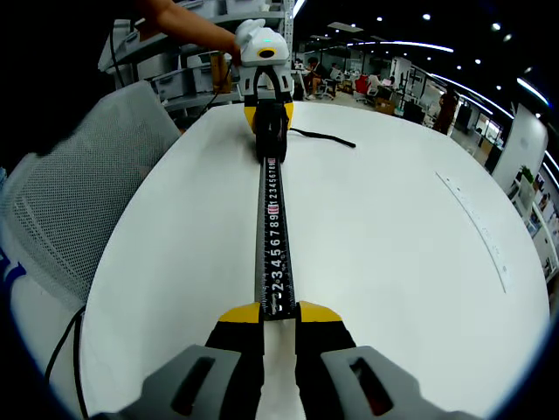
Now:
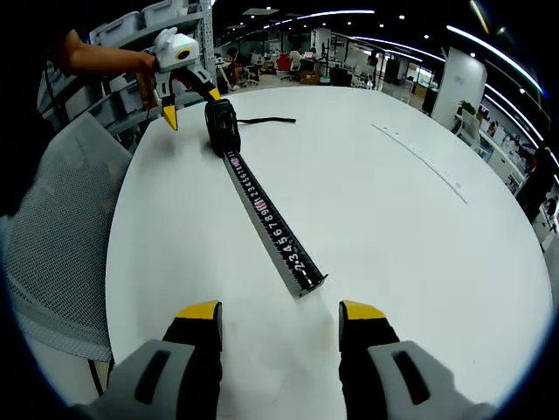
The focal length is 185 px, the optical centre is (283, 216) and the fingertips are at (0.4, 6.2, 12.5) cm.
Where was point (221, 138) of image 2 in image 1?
[266, 142]
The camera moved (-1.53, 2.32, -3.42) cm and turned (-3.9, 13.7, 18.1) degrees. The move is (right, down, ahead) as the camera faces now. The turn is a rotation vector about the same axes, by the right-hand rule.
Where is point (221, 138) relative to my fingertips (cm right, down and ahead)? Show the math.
In image 1: (266, 142)
Lens distortion: too large to triangulate
Depth ≈ 25.6 cm
Right of the camera ≈ -9.5 cm
Down from the camera ≈ -11.9 cm
From the fingertips = (right, down, depth) - fingertips = (-9.5, -11.9, 25.6) - (0.4, 6.2, 12.5) = (-9.9, -18.1, 13.1) cm
Between the fingers? no
